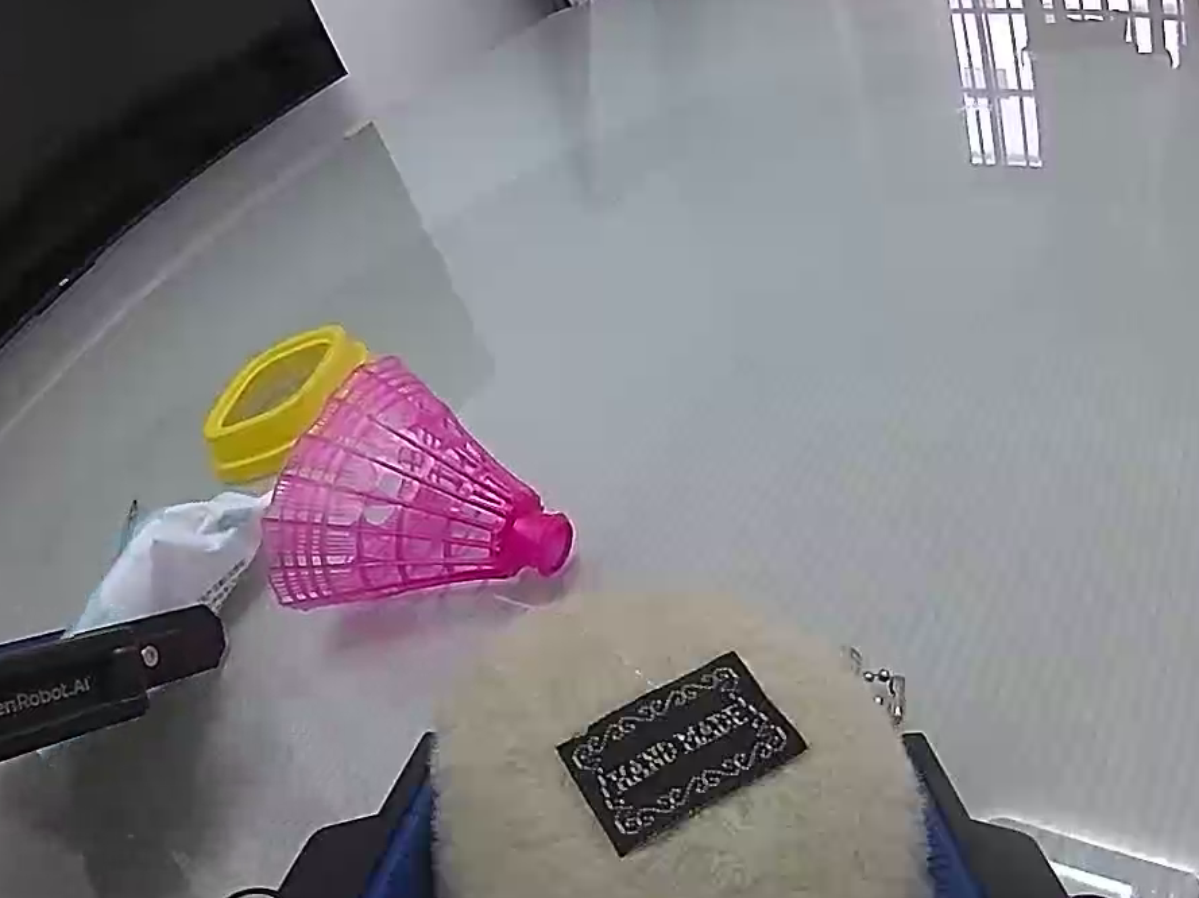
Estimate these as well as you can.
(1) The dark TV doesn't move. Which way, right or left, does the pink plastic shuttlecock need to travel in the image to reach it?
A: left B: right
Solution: A
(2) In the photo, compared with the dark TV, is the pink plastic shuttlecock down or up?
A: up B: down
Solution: B
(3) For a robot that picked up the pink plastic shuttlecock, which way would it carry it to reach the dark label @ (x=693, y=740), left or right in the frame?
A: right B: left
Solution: A
